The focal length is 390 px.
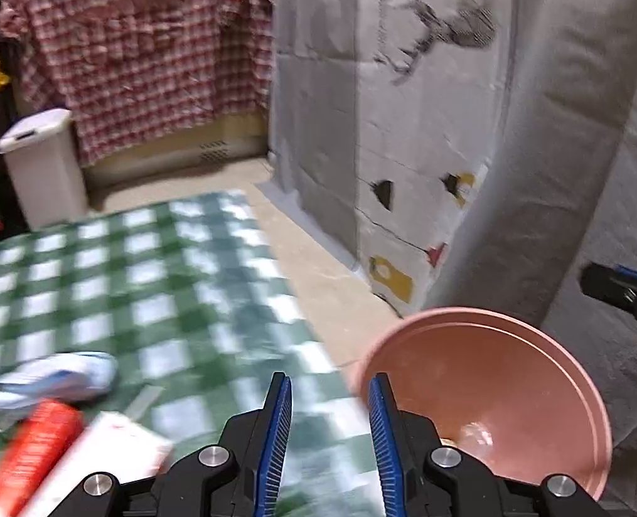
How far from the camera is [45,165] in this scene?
78.5cm

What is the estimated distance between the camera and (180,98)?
105.3cm

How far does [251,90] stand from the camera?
117.1 cm

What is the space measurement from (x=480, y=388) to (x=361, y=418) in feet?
0.762

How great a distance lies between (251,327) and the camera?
0.995ft

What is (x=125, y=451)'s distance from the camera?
0.173 m

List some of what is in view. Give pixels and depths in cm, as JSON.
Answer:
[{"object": "pink bin", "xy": [494, 387], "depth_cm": 39.6}, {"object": "green checked table", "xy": [180, 280], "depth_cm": 34.7}]

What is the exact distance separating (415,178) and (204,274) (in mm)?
389

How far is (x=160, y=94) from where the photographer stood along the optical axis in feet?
3.355

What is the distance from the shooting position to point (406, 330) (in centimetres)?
36.3

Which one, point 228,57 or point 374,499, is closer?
point 374,499

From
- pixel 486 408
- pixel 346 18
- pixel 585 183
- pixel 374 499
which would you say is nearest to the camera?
pixel 374 499

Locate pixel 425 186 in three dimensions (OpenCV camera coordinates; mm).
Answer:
(167, -116, 588)

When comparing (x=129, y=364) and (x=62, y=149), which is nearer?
(x=129, y=364)

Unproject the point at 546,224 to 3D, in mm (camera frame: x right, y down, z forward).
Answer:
(252, -41, 375)

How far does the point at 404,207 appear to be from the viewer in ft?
2.128

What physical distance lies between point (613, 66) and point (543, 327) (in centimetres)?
32.5

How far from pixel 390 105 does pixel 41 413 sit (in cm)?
61.2
